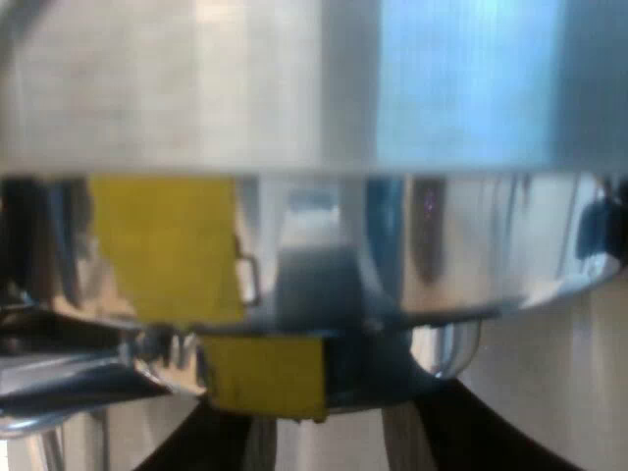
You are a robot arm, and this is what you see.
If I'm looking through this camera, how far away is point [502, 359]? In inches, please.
6.1 inches.
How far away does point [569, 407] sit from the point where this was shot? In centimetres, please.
15.8 centimetres.
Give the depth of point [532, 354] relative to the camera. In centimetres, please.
15.6 centimetres.
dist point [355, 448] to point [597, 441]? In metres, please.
0.063 metres.
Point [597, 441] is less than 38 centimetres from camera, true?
Yep.
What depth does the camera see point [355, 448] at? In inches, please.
6.4 inches.
